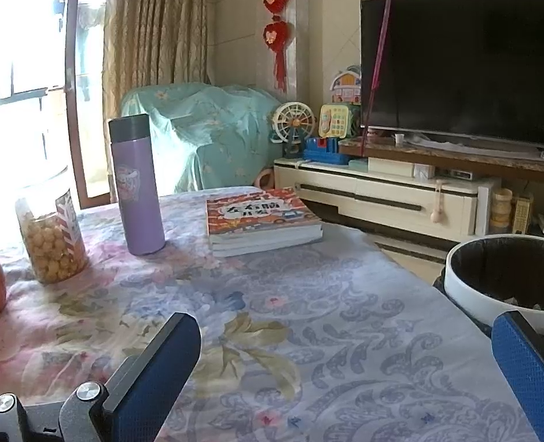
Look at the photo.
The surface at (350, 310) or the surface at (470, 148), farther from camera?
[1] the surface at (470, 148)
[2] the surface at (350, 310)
1
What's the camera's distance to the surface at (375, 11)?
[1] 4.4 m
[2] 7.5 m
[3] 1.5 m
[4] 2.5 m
3
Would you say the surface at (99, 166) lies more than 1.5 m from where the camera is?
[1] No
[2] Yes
2
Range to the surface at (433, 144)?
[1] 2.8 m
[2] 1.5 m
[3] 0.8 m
2
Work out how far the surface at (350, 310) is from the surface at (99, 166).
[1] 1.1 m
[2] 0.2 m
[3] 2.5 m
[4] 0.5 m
3
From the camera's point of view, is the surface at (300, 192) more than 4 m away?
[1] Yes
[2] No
2
